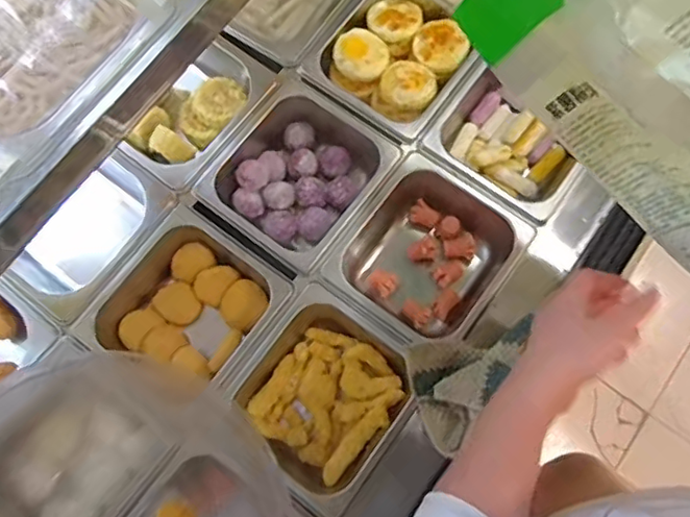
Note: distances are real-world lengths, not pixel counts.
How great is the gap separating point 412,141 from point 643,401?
96.0cm

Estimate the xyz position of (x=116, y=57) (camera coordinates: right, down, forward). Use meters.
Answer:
(-0.155, -0.136, 0.415)

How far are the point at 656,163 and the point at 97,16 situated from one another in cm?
41.5

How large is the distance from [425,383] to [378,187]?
8.13 inches

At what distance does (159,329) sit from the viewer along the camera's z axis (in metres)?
0.65

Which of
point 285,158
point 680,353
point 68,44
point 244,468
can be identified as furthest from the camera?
point 680,353

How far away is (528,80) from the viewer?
17.55 inches

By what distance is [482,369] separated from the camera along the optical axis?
53.5 centimetres

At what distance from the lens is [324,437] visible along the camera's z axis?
616 mm

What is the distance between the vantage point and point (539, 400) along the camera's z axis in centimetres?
44.5

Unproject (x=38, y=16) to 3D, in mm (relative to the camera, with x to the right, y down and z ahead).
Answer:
(-231, -183, 462)

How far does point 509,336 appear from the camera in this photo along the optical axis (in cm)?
55.9

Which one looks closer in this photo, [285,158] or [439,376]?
[439,376]

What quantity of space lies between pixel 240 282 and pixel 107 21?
0.936 feet

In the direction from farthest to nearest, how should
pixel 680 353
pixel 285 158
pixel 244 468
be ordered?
1. pixel 680 353
2. pixel 285 158
3. pixel 244 468

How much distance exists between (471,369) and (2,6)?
474 millimetres

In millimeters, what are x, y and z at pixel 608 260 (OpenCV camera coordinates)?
(265, 2, 618)

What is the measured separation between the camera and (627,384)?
1307 millimetres

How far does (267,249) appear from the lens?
2.051 ft

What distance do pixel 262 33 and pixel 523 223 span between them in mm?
381

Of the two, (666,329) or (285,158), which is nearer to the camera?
(285,158)

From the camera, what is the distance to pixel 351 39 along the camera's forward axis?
2.226 feet

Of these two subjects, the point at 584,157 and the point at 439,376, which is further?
the point at 439,376
